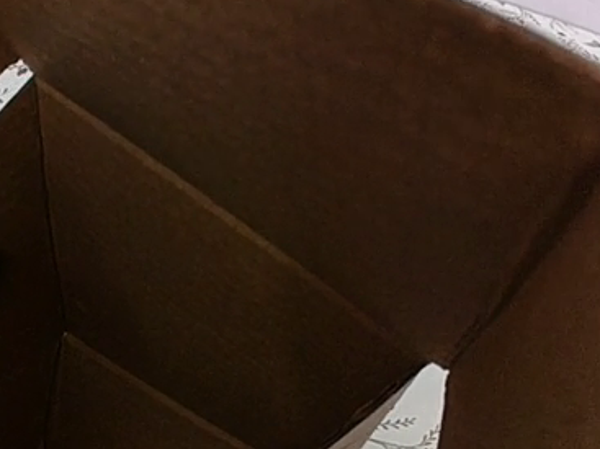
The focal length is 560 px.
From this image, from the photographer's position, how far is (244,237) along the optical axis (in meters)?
0.109

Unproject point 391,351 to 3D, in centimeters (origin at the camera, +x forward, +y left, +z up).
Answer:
(11.1, -1.9, -2.6)

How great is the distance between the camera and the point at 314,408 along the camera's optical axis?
0.130 meters

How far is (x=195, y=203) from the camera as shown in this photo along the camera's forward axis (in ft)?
0.362

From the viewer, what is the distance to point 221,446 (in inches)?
6.06

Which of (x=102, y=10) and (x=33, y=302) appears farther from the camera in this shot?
(x=33, y=302)

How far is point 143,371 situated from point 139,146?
0.073 m

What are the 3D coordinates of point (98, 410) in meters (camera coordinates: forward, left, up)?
(0.162, 0.063, -0.059)

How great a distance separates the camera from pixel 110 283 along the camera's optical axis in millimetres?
135

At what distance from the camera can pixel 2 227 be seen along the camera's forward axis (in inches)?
4.83

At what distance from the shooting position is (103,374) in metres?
0.156

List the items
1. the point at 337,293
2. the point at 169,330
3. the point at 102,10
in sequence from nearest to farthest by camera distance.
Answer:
the point at 102,10, the point at 337,293, the point at 169,330

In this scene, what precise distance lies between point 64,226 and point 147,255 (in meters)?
0.027

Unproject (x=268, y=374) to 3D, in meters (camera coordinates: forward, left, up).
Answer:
(0.129, 0.007, -0.036)

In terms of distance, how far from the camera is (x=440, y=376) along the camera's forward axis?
0.240m

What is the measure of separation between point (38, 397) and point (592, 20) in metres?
0.601

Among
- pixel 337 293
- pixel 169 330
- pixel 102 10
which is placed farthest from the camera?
pixel 169 330

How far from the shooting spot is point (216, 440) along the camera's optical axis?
154 millimetres

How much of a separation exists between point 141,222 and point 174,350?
38 millimetres

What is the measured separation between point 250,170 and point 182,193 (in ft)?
0.085

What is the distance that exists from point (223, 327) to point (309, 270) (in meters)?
0.031

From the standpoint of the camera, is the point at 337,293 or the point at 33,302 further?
the point at 33,302

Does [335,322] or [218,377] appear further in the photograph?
[218,377]
